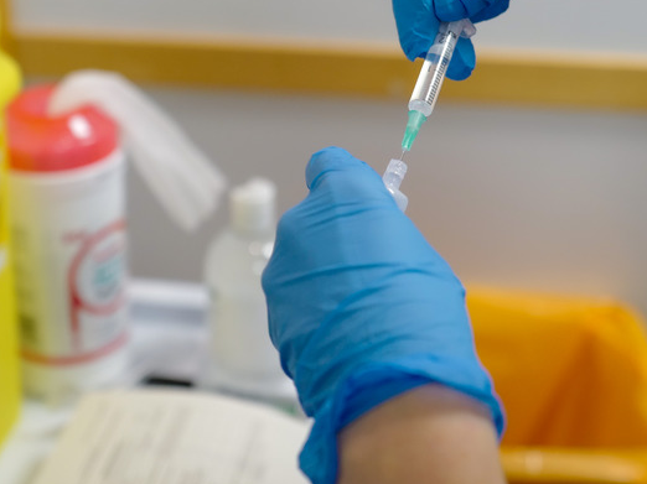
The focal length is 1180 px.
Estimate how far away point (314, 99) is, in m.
1.020
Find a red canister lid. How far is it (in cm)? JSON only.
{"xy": [56, 134], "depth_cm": 79.5}
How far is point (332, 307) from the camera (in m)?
0.538
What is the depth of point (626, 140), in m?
1.043
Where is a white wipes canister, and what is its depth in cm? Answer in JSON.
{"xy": [67, 245], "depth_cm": 79.9}
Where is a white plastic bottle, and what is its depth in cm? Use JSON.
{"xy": [244, 302], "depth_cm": 85.0}
